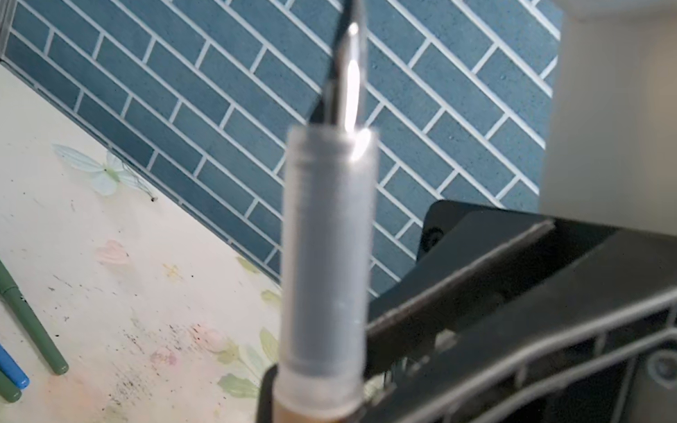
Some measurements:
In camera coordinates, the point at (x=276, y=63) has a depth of 62.3 centimetres.
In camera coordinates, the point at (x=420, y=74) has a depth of 60.6 centimetres.
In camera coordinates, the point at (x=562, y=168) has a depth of 11.4 centimetres.
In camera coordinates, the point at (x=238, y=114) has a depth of 65.0 centimetres.
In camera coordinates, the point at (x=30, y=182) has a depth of 47.7 centimetres.
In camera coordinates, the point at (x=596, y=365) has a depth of 7.2 centimetres.
